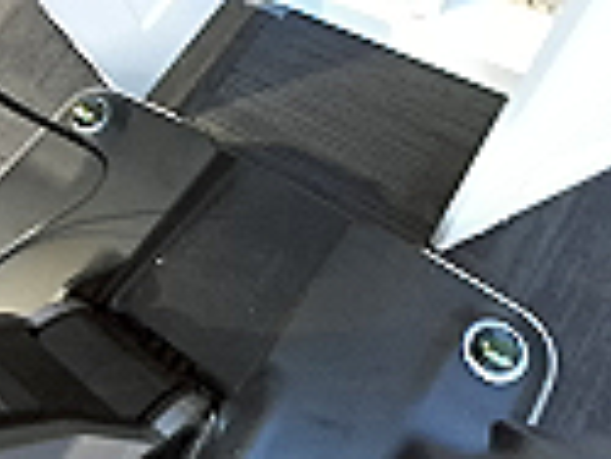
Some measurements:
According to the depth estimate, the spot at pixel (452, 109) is 798mm from the camera.
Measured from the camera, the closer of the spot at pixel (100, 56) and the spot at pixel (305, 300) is the spot at pixel (305, 300).
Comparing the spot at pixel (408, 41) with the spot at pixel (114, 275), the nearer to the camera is the spot at pixel (114, 275).
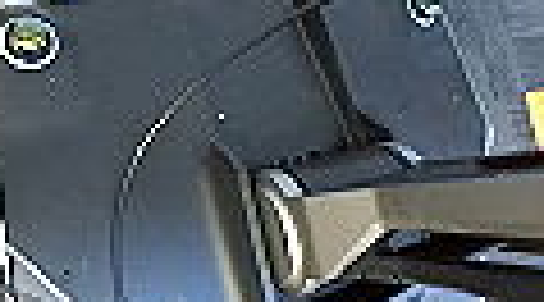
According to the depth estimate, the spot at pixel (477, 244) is 304mm from the camera.
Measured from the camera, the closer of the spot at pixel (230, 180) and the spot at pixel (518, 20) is the spot at pixel (230, 180).
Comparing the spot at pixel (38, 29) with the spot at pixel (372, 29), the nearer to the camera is the spot at pixel (38, 29).
